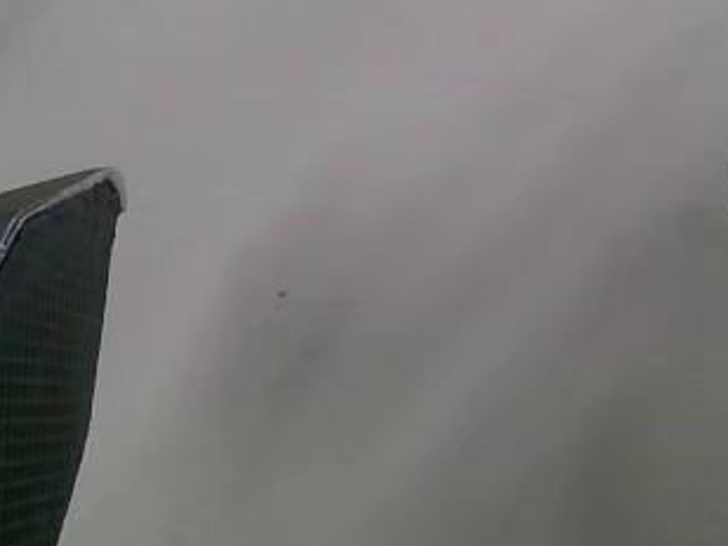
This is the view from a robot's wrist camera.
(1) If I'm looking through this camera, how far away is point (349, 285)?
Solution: Approximately 0.143 meters.
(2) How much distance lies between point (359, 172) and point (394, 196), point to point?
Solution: Close to 0.008 meters.
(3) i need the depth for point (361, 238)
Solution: 0.146 meters.
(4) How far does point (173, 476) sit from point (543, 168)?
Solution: The distance is about 0.071 meters.
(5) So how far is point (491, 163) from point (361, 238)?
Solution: They're about 0.024 meters apart.
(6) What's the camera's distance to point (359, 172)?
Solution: Roughly 0.153 meters.
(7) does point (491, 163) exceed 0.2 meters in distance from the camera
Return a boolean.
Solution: False
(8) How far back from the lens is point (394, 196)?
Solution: That's 0.148 meters.
